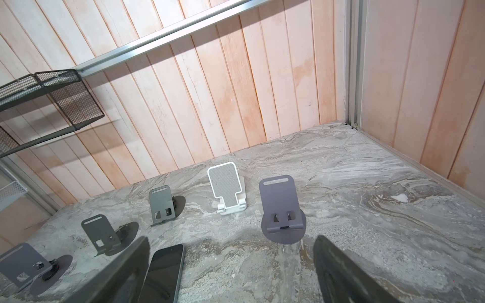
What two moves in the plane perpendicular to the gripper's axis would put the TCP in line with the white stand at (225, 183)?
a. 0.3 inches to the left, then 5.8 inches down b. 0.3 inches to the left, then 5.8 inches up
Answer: a.
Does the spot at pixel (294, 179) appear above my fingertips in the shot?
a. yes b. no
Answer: a.
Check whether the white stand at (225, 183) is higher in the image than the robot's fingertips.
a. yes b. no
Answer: a.
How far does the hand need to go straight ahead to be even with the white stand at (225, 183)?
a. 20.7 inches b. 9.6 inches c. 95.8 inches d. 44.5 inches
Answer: b.
